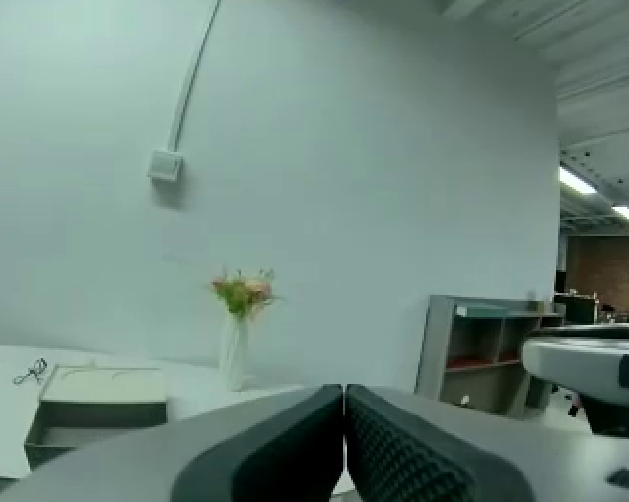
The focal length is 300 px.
What depth does the camera see point <282, 290> at?
[1] 47.5cm [2] 23.7cm [3] 95.4cm [4] 191.4cm

[3]

I'm checking: point <533, 63> further than 70cm from the camera?
[1] Yes [2] No

[1]

Where along the depth axis is point <484, 445>, counting from the camera?
[1] 9.7cm [2] 6.1cm [3] 3.8cm

[2]

camera to point <296, 252> distance pls
[1] 196.9cm [2] 401.6cm [3] 819.0cm [4] 96.6cm

[4]

Q: distance between point <533, 63> and point <484, 445>?
[1] 221.4cm [2] 53.6cm [3] 26.4cm [4] 109.0cm

[1]

Between point <286, 103> and point <614, 260>, which is nearer the lens?
[1] point <286, 103> [2] point <614, 260>

[1]

